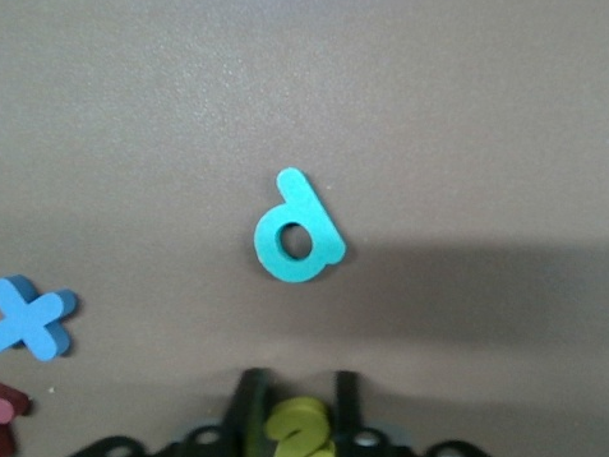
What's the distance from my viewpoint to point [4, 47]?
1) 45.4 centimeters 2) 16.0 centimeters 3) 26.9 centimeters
2) 16.0 centimeters
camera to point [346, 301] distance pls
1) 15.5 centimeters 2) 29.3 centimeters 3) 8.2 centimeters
1) 15.5 centimeters
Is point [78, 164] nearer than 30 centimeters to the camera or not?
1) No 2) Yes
2) Yes
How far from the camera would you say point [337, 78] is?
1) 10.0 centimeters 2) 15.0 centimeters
2) 15.0 centimeters
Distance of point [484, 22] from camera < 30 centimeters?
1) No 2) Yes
2) Yes
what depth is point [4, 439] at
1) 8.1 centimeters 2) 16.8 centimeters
2) 16.8 centimeters
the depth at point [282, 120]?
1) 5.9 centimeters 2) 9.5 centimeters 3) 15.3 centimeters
3) 15.3 centimeters
